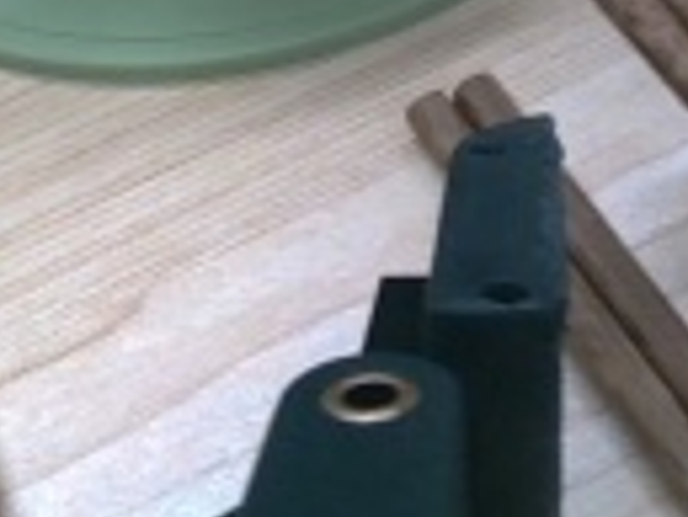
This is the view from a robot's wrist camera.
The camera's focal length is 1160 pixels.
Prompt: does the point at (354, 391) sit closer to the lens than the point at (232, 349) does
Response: yes

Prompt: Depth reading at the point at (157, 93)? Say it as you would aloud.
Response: nineteen centimetres

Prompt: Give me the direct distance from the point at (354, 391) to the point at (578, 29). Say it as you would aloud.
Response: twelve centimetres

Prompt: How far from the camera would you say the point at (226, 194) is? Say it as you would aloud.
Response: seventeen centimetres

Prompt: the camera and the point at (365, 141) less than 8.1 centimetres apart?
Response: no

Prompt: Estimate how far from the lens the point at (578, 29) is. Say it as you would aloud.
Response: eighteen centimetres

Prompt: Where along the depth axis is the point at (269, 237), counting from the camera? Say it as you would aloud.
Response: seventeen centimetres

